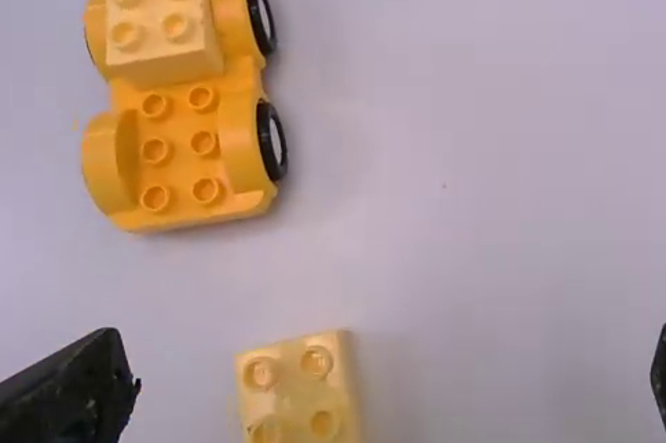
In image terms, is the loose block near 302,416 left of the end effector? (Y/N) Y.
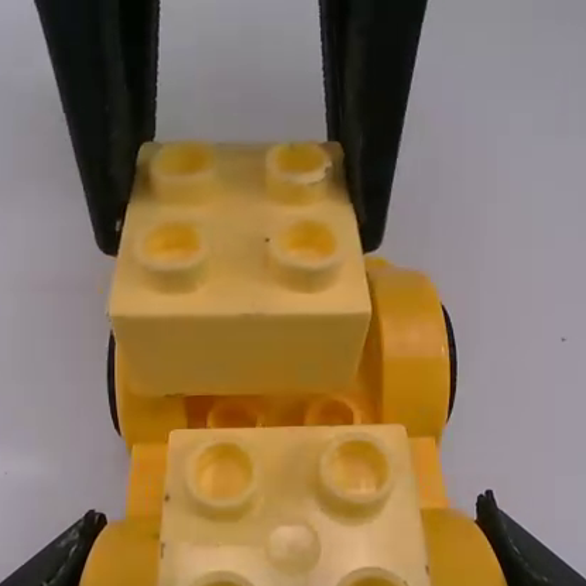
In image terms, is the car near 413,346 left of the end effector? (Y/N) N.
